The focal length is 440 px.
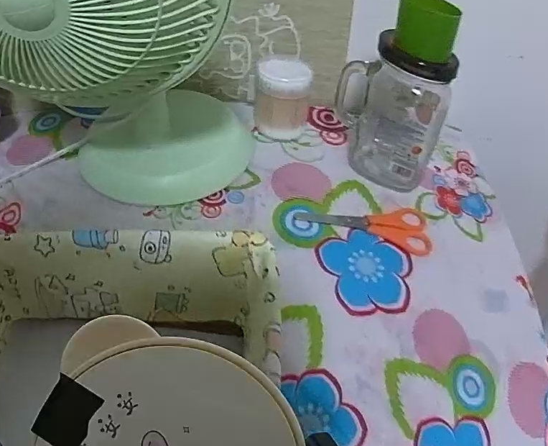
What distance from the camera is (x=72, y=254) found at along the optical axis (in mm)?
233

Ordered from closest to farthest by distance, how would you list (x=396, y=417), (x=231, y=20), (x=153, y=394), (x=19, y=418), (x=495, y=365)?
(x=153, y=394) → (x=19, y=418) → (x=396, y=417) → (x=495, y=365) → (x=231, y=20)

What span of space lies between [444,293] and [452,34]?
0.210 meters

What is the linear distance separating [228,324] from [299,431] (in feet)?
0.637

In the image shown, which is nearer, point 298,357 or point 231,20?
point 298,357

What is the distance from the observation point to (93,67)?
0.245 meters

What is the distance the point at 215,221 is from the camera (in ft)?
1.232

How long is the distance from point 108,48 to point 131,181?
0.168 meters

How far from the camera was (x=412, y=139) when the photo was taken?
379mm

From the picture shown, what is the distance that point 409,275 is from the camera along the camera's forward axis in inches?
14.28

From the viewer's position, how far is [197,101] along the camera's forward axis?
0.458 metres

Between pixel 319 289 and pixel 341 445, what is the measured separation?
121 mm

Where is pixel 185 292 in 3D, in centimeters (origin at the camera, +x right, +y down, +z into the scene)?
(-5.3, 4.2, 26.0)

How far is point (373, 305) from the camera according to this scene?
33.7 cm

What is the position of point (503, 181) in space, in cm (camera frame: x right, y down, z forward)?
(35.9, -8.1, 62.3)

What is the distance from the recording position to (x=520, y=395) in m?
0.302

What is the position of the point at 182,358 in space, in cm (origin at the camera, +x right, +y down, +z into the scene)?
(-2.2, 3.4, 10.5)

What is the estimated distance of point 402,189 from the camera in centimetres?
43.1

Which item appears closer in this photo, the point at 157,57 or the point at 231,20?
the point at 157,57

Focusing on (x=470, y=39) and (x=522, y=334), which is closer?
(x=522, y=334)

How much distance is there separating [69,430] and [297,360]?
22.3 cm

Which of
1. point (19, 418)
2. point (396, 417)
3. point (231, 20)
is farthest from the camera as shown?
point (231, 20)
